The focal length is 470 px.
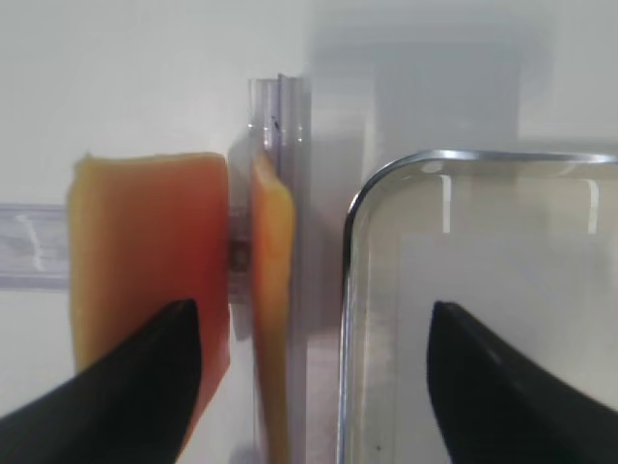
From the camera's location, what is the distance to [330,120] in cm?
17.6

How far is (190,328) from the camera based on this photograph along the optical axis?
111 mm

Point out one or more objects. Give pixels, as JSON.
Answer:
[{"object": "clear holder rack", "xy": [281, 107]}]

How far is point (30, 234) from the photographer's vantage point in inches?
7.61

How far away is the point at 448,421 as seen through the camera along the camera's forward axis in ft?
0.342

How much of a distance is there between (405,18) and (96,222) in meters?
0.130

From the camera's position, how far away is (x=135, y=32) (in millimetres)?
173

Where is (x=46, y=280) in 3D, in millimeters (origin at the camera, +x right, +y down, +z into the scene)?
(-109, 29, 198)

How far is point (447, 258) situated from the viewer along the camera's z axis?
0.187m

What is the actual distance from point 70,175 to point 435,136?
141 mm

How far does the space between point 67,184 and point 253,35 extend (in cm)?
9.3

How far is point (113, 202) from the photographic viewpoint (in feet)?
0.280

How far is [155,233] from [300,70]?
9.5 cm

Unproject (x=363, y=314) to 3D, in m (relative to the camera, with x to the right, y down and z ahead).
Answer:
(0.022, 0.042, 0.192)

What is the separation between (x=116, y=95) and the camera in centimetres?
17.9

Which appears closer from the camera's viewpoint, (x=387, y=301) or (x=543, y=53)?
(x=543, y=53)

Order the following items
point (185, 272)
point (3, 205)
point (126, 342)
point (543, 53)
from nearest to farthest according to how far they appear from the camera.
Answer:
point (126, 342)
point (185, 272)
point (543, 53)
point (3, 205)

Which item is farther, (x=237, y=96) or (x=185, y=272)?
(x=237, y=96)
